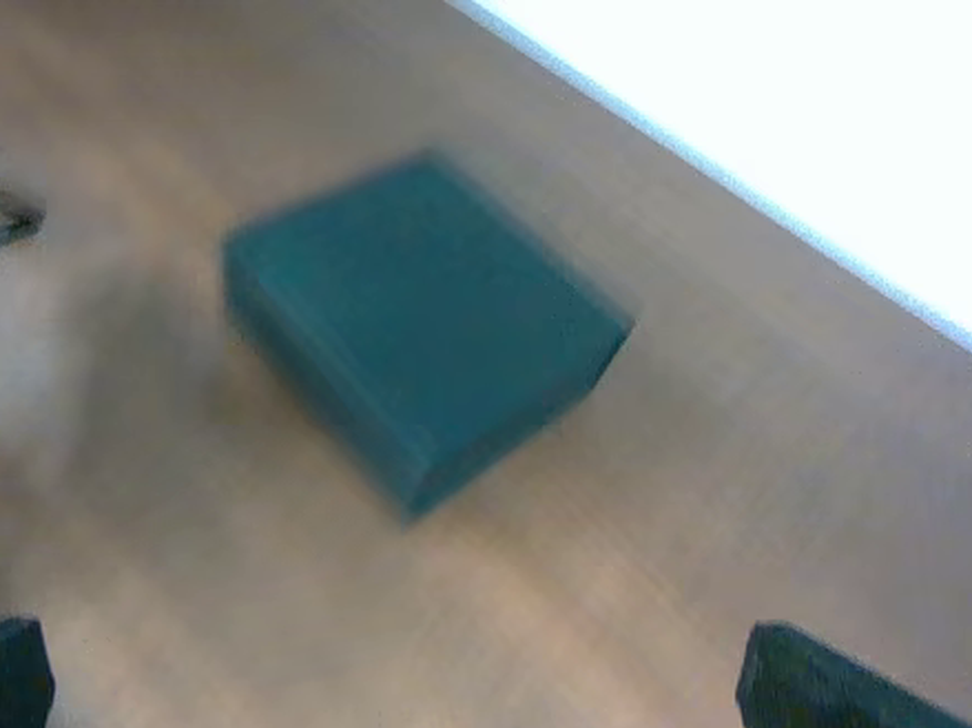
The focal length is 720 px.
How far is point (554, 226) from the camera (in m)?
0.624
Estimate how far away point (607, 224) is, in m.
0.635
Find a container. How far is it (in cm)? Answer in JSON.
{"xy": [424, 321], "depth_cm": 43.3}
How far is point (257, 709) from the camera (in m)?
0.381
